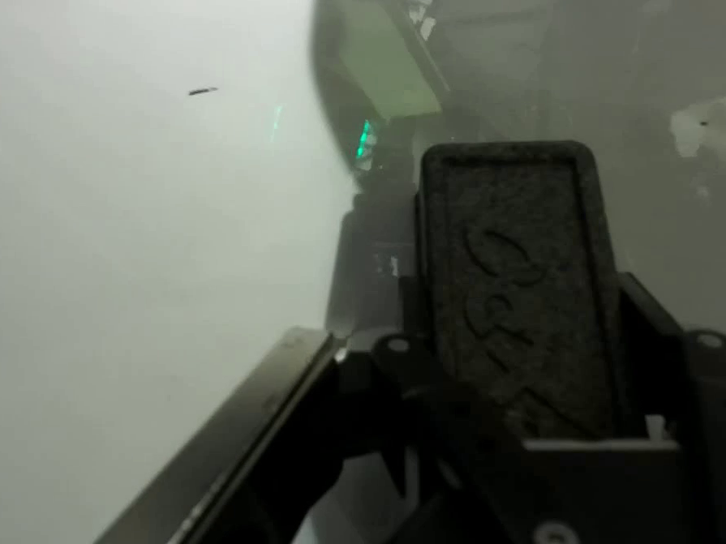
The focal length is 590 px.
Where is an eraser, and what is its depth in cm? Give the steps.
Position in the image: (515, 203)
Edge pixels: (423, 311), (618, 275)
Apparent size = √((618 − 423)² + (311 − 275)²) = 198 px
True size ≈ 5.1 cm
Distance from the camera = focal length × true size ÷ apparent size = 590 × 5.1 ÷ 198 = 15.2 cm
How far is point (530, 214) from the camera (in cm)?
16.4
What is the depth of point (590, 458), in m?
0.093
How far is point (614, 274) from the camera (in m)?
0.153
